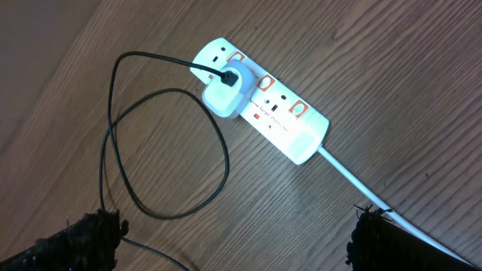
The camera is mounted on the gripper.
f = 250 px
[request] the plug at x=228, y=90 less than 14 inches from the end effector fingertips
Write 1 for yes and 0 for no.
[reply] 1
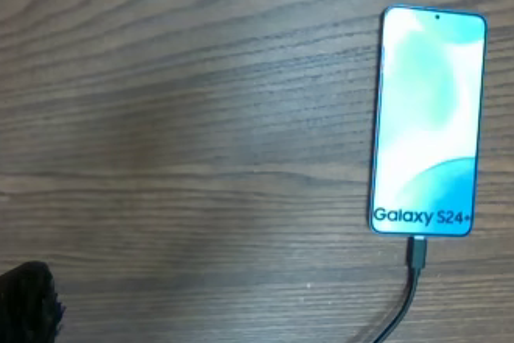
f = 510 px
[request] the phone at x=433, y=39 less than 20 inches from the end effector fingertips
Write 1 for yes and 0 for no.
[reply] 1
